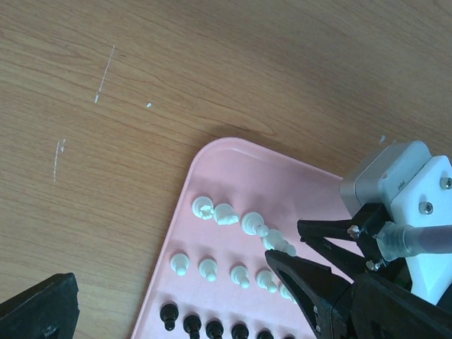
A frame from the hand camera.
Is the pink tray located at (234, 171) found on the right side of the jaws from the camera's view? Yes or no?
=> yes
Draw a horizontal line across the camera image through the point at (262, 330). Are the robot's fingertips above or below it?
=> Above.
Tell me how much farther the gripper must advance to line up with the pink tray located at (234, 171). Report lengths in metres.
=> 0.162 m.
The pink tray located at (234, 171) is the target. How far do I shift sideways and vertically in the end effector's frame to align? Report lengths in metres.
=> 0.016 m to the right, 0.024 m down.
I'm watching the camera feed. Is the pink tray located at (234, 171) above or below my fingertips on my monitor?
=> Above.
